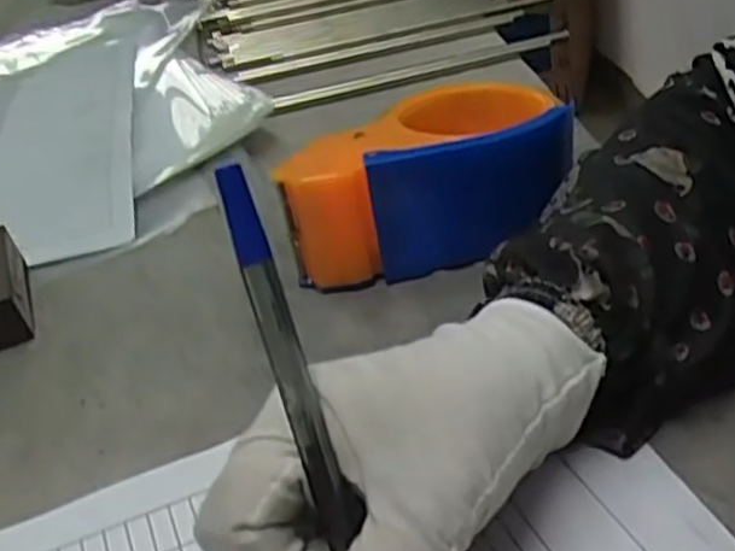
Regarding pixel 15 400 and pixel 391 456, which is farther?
pixel 15 400

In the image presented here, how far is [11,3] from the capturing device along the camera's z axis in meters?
0.915

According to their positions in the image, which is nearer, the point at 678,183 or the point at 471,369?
the point at 471,369

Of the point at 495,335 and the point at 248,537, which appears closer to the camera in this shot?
the point at 248,537

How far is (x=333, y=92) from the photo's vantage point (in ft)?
1.842

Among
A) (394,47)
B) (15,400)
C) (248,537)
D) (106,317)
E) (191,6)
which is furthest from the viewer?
(191,6)

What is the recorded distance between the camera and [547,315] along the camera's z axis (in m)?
0.242

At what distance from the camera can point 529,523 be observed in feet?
0.812

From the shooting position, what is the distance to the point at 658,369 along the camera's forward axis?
0.257 m

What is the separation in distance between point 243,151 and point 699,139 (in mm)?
282

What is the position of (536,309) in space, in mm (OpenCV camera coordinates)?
(51, 10, 243)

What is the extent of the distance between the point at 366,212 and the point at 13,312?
0.163 metres

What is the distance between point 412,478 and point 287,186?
176 mm

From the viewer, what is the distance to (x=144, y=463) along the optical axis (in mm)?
301

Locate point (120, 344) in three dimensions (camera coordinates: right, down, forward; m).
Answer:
(-0.106, 0.030, 0.363)

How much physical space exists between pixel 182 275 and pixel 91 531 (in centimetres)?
14.8

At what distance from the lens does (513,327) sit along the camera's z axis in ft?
0.776

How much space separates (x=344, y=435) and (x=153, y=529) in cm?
10.5

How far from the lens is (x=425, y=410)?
21.1 centimetres

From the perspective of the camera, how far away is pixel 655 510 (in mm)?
244

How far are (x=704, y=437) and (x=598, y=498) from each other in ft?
0.153

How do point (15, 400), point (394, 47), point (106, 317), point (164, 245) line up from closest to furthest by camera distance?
1. point (15, 400)
2. point (106, 317)
3. point (164, 245)
4. point (394, 47)

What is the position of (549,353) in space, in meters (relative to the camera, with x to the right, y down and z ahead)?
(0.053, 0.023, 0.232)
